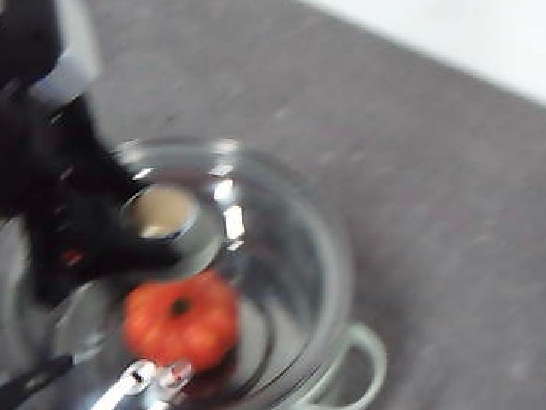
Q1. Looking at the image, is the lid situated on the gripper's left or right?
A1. Left for the lid.

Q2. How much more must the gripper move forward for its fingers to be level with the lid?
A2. About 37.8 centimetres, forward only.

